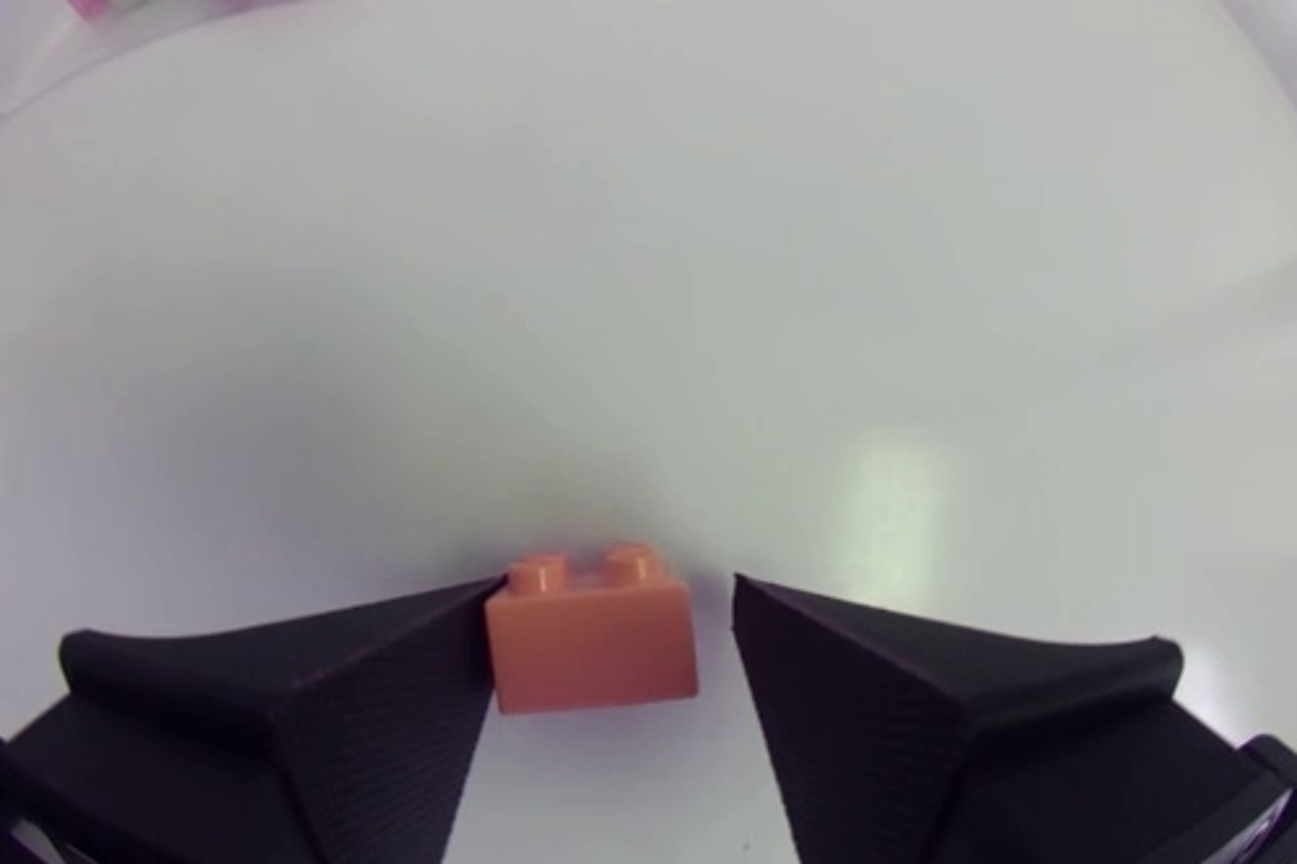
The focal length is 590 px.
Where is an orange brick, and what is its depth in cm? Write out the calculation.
Position in the image: (595, 636)
Opposite edges: (489, 639), (693, 618)
Size in pixels = √((693 - 489)² + (639 - 618)²) = 205 px
Real size ≈ 3.6 cm
Distance from the camera = focal length × real size / size in pixels = 590 × 3.6 / 205 = 10.4 cm
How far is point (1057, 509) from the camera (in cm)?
12.4
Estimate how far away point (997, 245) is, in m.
0.130
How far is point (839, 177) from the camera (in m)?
0.129
